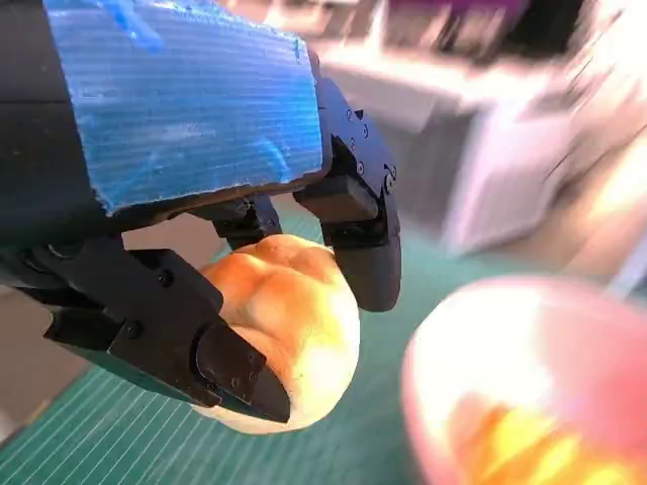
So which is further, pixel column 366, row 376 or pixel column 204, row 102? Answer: pixel column 366, row 376
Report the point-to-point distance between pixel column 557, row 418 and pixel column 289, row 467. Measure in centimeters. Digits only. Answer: 19.0
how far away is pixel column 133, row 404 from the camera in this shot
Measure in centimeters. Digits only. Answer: 28.1
